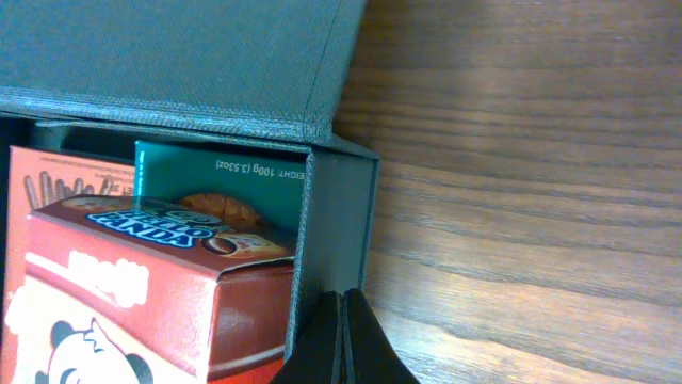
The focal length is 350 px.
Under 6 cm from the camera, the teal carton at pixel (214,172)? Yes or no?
No.
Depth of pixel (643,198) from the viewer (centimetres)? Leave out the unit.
12.5
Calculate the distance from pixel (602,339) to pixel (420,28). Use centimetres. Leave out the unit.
14.1
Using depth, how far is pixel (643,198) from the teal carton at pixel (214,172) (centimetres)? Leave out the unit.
15.5
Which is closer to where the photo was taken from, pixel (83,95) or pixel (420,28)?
pixel (83,95)
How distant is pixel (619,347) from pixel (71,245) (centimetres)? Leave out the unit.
18.4
